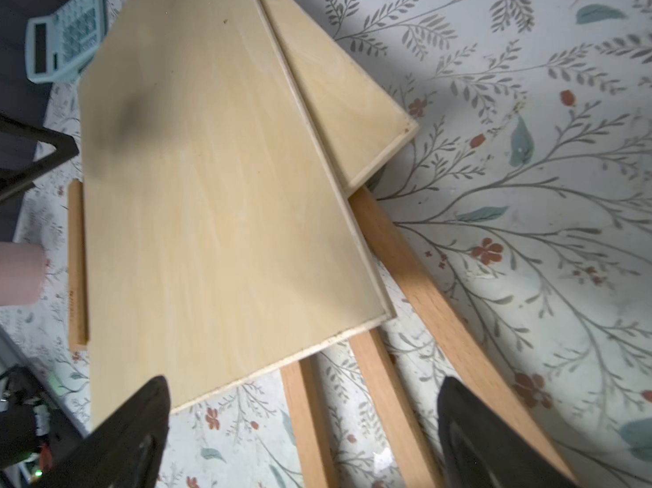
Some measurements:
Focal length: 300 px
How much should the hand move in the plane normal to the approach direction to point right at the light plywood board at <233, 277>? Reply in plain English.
Aligning the claw with the light plywood board at <233, 277> in the gripper's frame takes 5.1 cm to the left and 3.1 cm down.
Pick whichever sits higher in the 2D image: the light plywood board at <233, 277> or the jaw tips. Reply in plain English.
The light plywood board at <233, 277> is higher in the 2D image.
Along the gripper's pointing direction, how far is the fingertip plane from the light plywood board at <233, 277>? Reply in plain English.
In the pointing direction, the distance still to close between the jaws and the light plywood board at <233, 277> is 10.2 cm.
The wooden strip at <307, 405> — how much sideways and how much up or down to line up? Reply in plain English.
The end effector points straight at the wooden strip at <307, 405> after shifting 0.1 cm to the left and 11.2 cm down.
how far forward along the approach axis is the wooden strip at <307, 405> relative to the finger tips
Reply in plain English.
The approach depth from the fingertips to the wooden strip at <307, 405> is about 7.2 cm.
